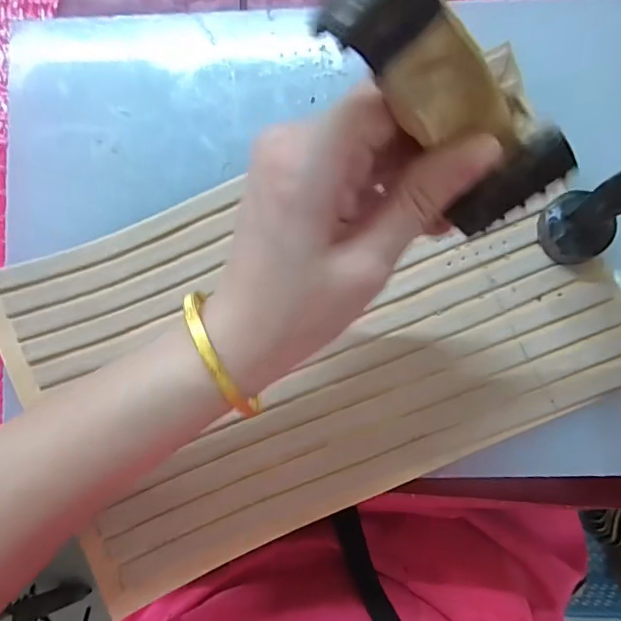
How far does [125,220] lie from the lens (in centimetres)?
26.9

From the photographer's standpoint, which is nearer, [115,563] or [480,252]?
[115,563]

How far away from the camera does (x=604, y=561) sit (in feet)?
3.15

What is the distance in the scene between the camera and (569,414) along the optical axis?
0.823 feet

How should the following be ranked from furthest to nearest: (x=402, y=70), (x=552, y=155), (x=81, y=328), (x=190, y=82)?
(x=190, y=82) → (x=81, y=328) → (x=552, y=155) → (x=402, y=70)

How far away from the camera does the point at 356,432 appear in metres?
0.25

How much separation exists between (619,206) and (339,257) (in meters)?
0.13

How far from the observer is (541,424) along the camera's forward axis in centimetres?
25.0

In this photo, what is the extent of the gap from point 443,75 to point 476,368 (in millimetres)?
164

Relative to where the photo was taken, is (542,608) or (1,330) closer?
(1,330)

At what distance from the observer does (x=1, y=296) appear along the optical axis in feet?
0.80

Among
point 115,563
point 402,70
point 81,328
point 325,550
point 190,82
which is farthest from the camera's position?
point 325,550

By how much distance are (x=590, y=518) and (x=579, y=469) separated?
0.91 metres

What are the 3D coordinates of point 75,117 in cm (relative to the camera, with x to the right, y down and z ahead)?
(-13.2, -10.7, 27.5)

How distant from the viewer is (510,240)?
26.1cm

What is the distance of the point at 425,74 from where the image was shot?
0.417 feet

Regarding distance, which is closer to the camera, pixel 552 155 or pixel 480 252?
pixel 552 155

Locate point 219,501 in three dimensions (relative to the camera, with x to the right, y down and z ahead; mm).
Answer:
(-48, 102, 247)

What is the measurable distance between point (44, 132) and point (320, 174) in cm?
21.2

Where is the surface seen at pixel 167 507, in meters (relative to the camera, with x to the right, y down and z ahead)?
(-0.073, 0.102, 0.239)

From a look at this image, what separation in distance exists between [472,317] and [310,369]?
3.56 inches

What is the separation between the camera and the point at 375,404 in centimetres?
25.5

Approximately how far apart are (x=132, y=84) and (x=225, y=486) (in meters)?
0.23
